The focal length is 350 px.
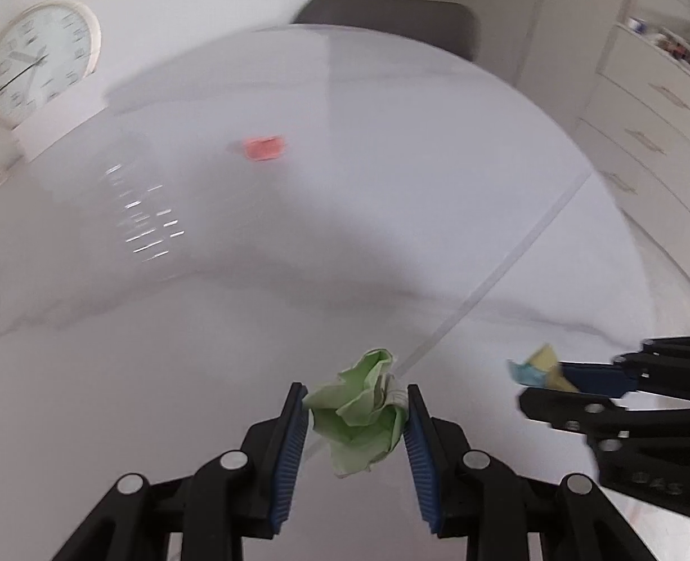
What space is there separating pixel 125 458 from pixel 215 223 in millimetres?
224

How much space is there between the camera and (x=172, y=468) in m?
0.197

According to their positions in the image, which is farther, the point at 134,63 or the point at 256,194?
the point at 134,63

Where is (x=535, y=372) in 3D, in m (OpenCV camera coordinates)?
(0.107, 0.050, 0.169)

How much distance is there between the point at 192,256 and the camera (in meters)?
0.295

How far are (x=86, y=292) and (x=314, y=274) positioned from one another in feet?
0.757

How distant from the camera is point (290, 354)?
0.812 feet

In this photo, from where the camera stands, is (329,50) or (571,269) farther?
(329,50)

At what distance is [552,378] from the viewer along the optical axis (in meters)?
0.160

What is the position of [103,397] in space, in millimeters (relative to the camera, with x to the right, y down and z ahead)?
(-198, 89, 221)

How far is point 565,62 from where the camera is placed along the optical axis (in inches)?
48.16

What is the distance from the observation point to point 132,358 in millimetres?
240

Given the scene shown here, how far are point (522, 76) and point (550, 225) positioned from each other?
1.735 meters

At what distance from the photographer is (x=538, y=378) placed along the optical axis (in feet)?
0.543

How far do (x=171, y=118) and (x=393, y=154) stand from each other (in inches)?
13.34

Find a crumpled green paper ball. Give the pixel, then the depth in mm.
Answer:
[359,418], 112 mm

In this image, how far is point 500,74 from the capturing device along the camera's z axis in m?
1.572

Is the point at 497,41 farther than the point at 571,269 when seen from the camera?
Yes
